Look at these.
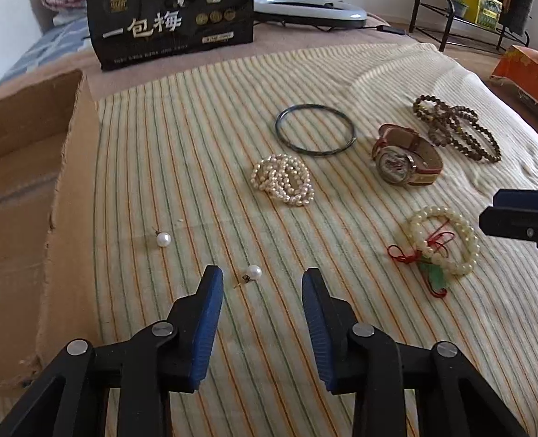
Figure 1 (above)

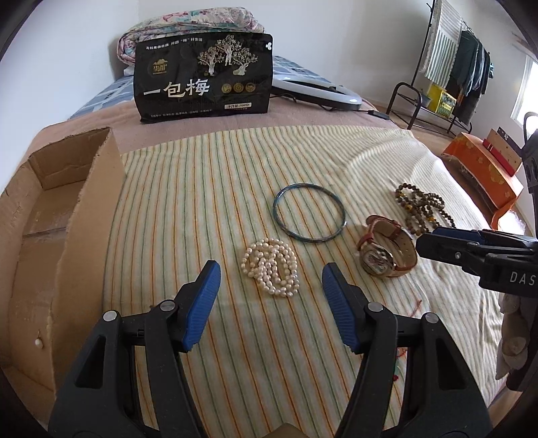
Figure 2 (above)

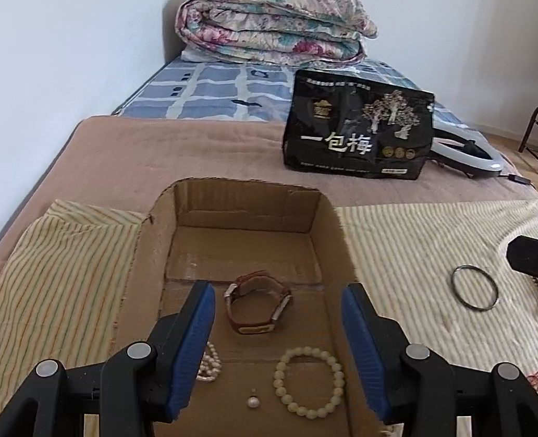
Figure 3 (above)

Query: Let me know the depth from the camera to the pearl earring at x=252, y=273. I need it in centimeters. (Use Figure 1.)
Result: 15.6
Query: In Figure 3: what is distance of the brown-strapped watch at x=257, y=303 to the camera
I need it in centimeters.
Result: 28.5
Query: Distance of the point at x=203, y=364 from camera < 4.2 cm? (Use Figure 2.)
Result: no
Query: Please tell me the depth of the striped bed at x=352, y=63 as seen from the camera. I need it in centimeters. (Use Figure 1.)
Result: 32.3
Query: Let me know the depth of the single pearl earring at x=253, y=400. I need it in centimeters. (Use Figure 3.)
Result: 21.0
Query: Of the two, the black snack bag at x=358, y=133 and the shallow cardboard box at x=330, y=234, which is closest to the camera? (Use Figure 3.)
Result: shallow cardboard box
